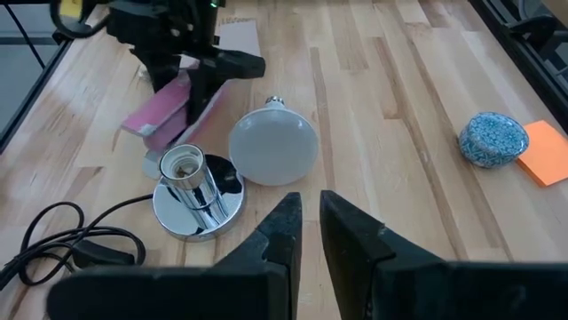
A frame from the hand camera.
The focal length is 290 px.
Query: Pulling the pink stapler toward the side edge of the photo it's farthest from: right or left?
Result: right
Query: Starting at the pink stapler in the picture, which direction, left or right, leads horizontally to the lightbulb?
Result: right
